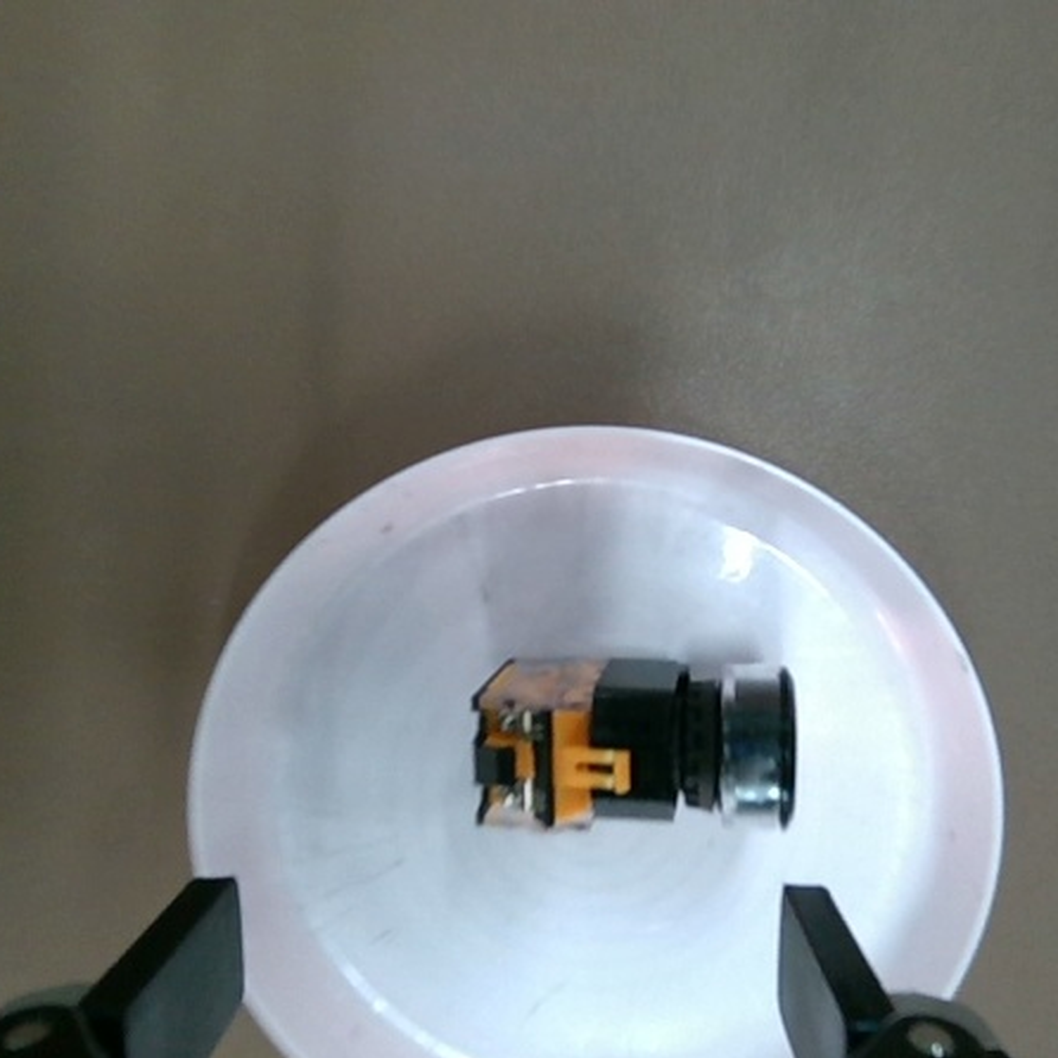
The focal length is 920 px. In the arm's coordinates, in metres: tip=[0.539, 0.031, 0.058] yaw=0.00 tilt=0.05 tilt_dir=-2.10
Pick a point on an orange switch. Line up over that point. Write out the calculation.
Orange switch: pixel (622, 746)
Going straight down, the gripper lands at: (530, 836)
Error right in the picture ≈ 0.019 m
Error up in the picture ≈ 0.020 m
Picture right, in the arm's axes = (cos(yaw), sin(yaw)) = (cos(0.00), sin(0.00)) = (1.000, 0.000)
Picture up, in the arm's axes = (-sin(yaw), cos(yaw)) = (0.000, 1.000)
Move = error right * picture right + error up * picture up = 0.019 * (1.000, 0.000) + 0.020 * (0.000, 1.000) = (0.019, 0.020) m
Target = tip + move = (0.539, 0.031) + (0.019, 0.020) = (0.558, 0.051) m
Distance to move = sqrt(0.019^2 + 0.020^2) = 0.028 m
Lined up before moving (within 0.02 m)? 0.028 >= 0.02, so no
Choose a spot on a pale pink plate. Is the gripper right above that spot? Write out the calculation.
Pale pink plate: pixel (409, 596)
Going straight down, the gripper lands at: (530, 836)
Error right in the picture ≈ -0.030 m
Error up in the picture ≈ 0.045 m
Picture right, in the arm's axes = (cos(yaw), sin(yaw)) = (cos(0.00), sin(0.00)) = (1.000, 0.000)
Picture up, in the arm's axes = (-sin(yaw), cos(yaw)) = (0.000, 1.000)
Move = error right * picture right + error up * picture up = -0.030 * (1.000, 0.000) + 0.045 * (0.000, 1.000) = (-0.030, 0.045) m
Target = tip + move = (0.539, 0.031) + (-0.030, 0.045) = (0.509, 0.076) m
Distance to move = sqrt((-0.030)^2 + 0.045^2) = 0.054 m
Lined up (within 0.02 m)? 0.054 >= 0.02, so no
